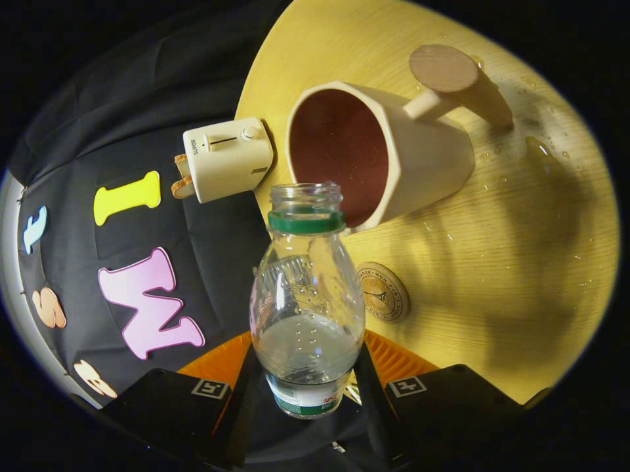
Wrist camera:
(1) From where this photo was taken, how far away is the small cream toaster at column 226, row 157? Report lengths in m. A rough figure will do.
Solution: Maybe 0.31 m.
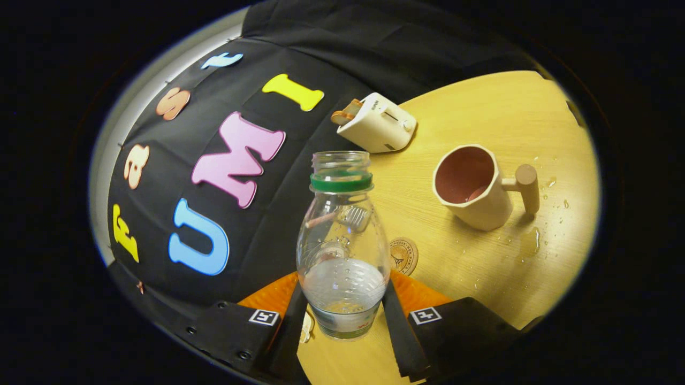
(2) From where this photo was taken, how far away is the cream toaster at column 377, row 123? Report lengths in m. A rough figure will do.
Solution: Maybe 0.38 m.
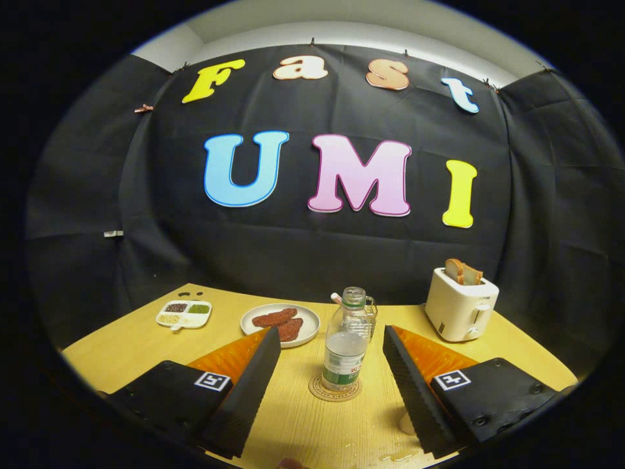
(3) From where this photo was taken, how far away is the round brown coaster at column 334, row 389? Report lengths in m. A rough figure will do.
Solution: Maybe 0.25 m.
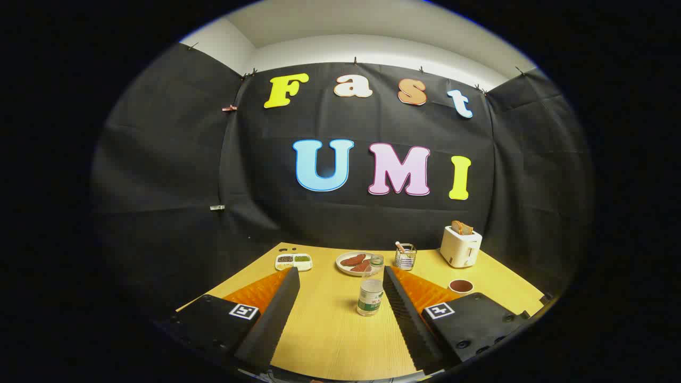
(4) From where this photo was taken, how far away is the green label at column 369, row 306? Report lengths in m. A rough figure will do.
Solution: Maybe 0.34 m.
